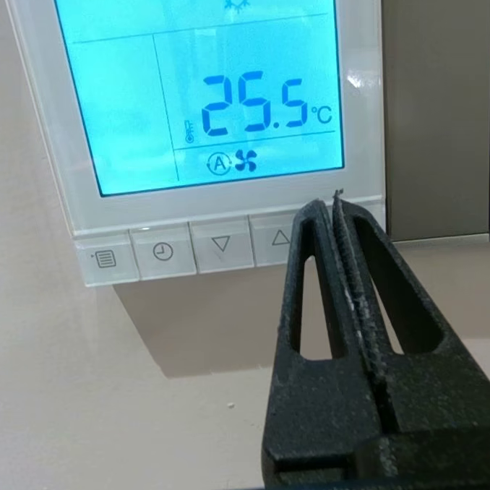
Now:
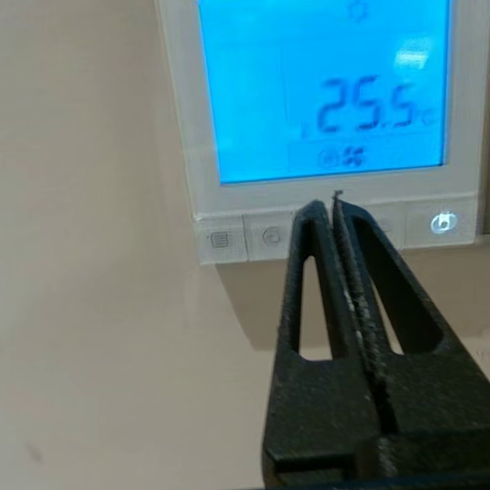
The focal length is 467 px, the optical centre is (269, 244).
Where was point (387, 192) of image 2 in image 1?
[286, 199]
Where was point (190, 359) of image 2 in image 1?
[93, 390]
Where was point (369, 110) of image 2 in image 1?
[258, 110]
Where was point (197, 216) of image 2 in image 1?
[77, 233]
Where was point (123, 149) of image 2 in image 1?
out of view
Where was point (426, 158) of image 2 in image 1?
[325, 161]
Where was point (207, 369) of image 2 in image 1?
[113, 400]
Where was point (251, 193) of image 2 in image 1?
[135, 205]
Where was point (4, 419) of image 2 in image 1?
out of view
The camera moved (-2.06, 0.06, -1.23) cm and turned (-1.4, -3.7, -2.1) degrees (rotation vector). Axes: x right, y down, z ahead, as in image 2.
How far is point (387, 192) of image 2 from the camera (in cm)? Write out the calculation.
Same point in image 1: (286, 199)
Lens distortion: small
Corrected for the turn = (286, 199) rotated by (1.4, 3.7, 2.1) degrees = (318, 188)
Disparity in x = 318 - 387 = -69 px
Pixels from centre = 318 - 269 = 49 px
Depth = (focal length · move right - pixels from centre · move ahead) / disparity = (467 · (-2.06) - 49 · (-1.23)) / (-69) = (-962.02 - (-60.27)) / (-69) = -901.75 / (-69) = 13.1 cm
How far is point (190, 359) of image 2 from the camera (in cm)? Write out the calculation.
Same point in image 1: (93, 390)
Lens distortion: small
Corrected for the turn = (93, 390) rotated by (1.4, 3.7, 2.1) degrees = (123, 369)
Disparity in x = 123 - 190 = -67 px
Pixels from centre = 123 - 269 = -146 px
Depth = (focal length · move right - pixels from centre · move ahead) / disparity = (467 · (-2.06) - (-146) · (-1.23)) / (-67) = (-962.02 - 179.58) / (-67) = -1141.6 / (-67) = 17.0 cm
